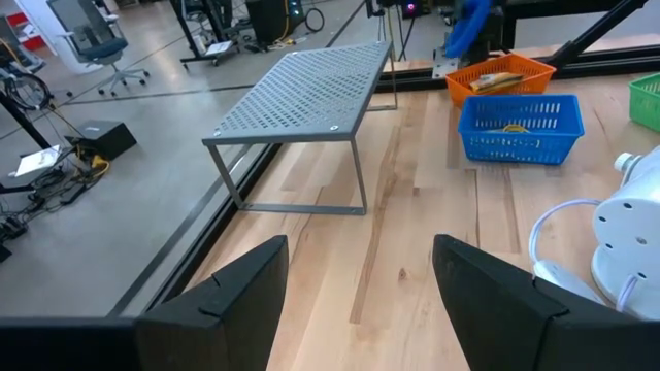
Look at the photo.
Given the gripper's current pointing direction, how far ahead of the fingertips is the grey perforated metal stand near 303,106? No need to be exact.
Roughly 38 centimeters

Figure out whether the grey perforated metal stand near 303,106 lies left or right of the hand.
Left

